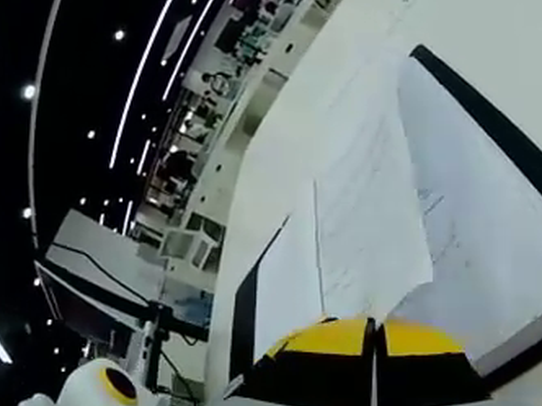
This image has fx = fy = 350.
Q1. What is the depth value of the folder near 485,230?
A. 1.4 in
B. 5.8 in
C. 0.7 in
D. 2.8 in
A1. B

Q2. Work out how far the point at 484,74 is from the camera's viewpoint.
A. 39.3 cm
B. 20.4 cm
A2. B

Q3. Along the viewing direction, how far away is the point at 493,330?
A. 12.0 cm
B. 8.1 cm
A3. A

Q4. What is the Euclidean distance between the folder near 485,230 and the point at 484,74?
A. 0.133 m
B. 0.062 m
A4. A

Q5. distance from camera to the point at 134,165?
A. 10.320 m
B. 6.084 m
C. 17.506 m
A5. B

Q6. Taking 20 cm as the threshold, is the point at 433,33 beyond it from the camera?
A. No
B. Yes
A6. B

